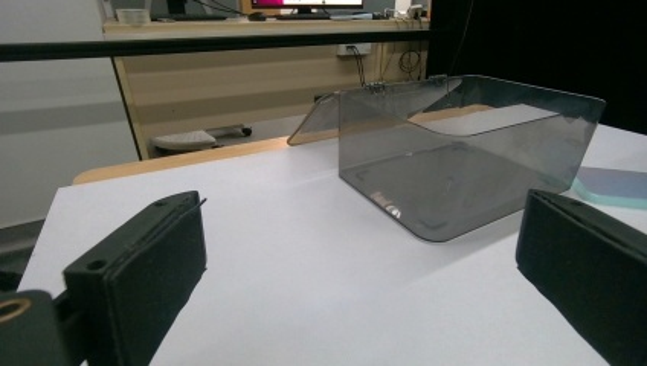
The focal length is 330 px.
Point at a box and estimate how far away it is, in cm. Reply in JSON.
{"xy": [457, 166], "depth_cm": 24.7}
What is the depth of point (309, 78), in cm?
153.6
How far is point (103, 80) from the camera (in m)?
1.152
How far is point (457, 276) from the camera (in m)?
0.250
